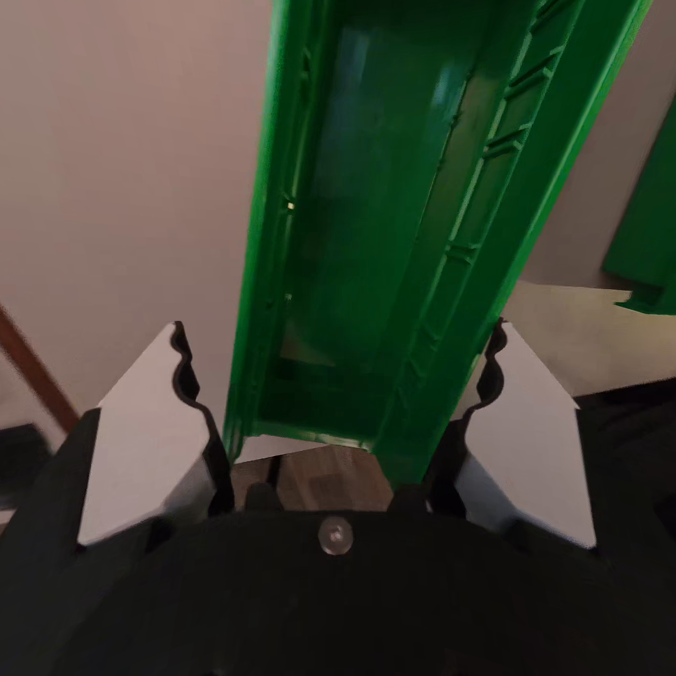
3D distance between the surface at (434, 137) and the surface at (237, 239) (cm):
13.9
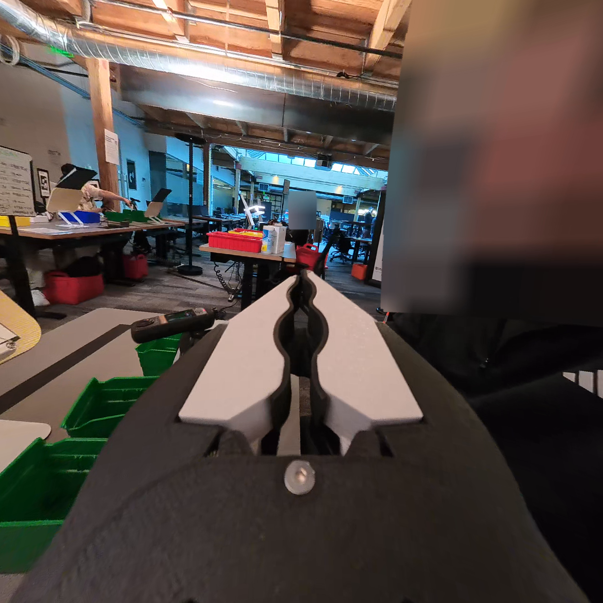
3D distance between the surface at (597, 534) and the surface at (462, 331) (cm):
21.0
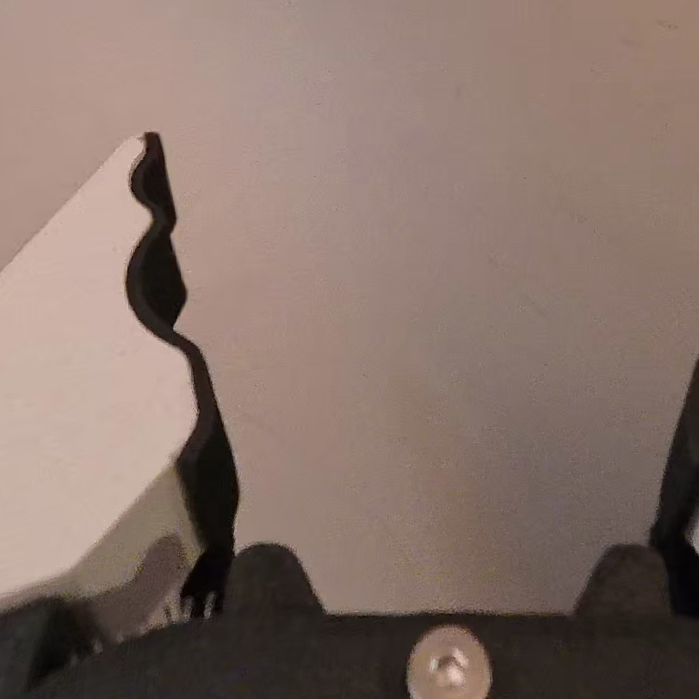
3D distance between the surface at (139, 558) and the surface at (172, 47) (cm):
25.0
